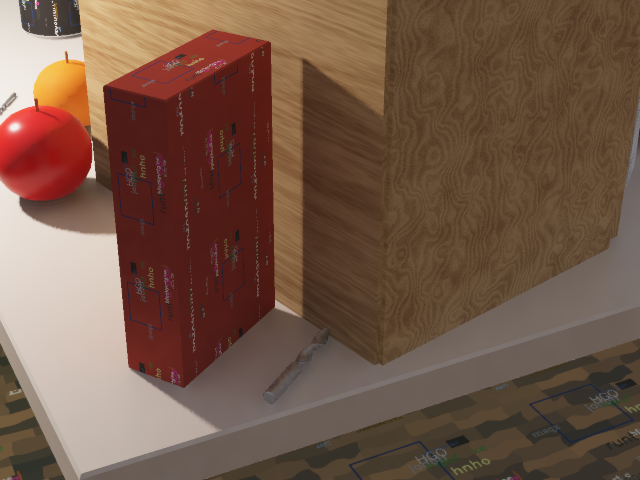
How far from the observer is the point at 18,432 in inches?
81.91

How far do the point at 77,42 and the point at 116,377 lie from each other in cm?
56.3

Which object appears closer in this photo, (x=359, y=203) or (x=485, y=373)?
(x=359, y=203)

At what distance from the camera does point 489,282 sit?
72.8 cm

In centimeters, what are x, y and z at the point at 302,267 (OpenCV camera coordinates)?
(-1.1, 1.7, 71.4)

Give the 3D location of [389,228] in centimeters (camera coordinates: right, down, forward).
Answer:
(3.8, -0.6, 64.4)

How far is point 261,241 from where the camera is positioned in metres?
0.703

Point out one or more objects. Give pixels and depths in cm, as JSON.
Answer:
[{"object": "box", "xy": [193, 201], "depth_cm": 62.6}]

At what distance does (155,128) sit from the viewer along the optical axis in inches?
23.28

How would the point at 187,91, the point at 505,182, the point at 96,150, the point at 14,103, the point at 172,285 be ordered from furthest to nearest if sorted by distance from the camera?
the point at 14,103, the point at 96,150, the point at 505,182, the point at 172,285, the point at 187,91

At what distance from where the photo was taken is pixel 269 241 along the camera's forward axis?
28.05 inches

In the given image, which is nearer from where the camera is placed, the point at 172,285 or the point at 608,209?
the point at 172,285

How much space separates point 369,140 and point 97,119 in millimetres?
303

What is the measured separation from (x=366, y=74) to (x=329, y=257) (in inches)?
4.94

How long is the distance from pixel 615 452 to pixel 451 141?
1.521m

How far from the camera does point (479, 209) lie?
69.2 centimetres

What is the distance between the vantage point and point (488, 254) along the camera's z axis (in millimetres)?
716

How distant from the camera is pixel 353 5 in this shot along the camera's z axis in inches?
23.62
